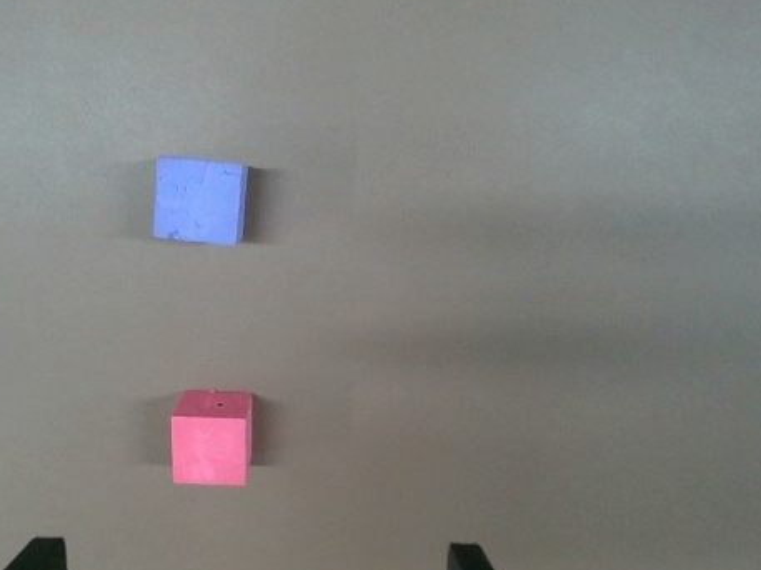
the pinkish-red block near <210, 420>_width (centimetres): 6
the purple-blue block near <198, 190> camera distance (centimetres): 47
the purple-blue block near <198, 190> width across (centimetres): 6
camera depth of the pinkish-red block near <210, 420> (centimetres): 51
